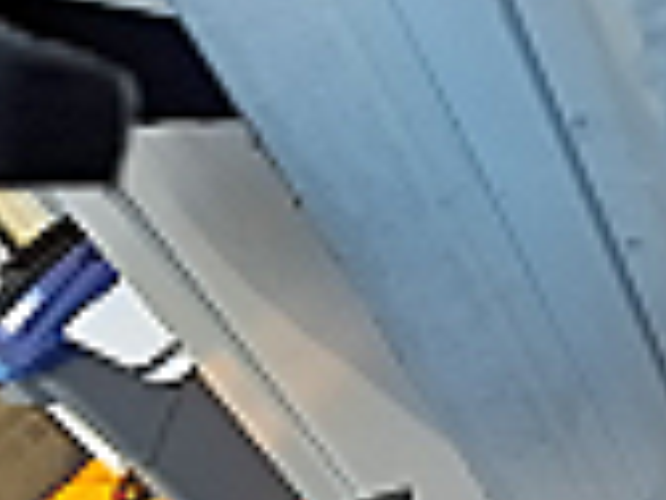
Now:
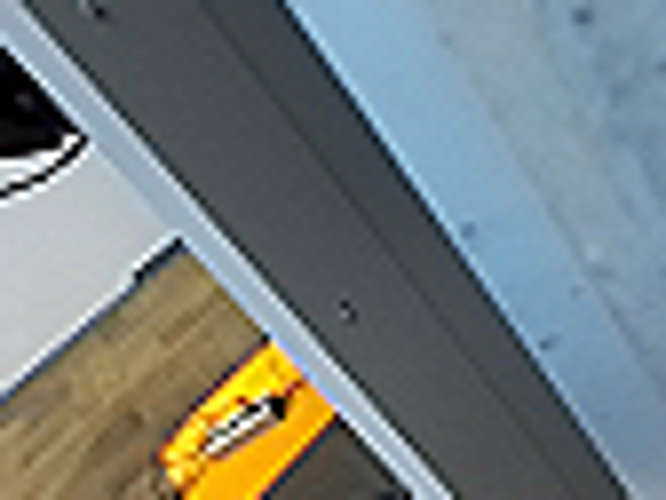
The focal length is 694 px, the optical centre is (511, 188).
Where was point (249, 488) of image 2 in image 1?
out of view
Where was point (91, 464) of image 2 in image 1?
out of view
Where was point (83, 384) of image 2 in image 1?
out of view
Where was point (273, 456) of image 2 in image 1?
out of view
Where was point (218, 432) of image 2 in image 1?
out of view
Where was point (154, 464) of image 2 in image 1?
out of view
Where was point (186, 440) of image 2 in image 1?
out of view
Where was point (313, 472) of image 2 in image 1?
out of view
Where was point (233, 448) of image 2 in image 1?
out of view
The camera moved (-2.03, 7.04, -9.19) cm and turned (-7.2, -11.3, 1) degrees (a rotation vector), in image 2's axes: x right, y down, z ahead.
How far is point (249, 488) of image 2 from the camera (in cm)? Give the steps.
Match in image 1: out of view, so can't triangulate
Depth by eye ≈ 171.9 cm
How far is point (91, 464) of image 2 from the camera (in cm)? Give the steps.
Match in image 1: out of view, so can't triangulate
Depth by eye ≈ 218.0 cm
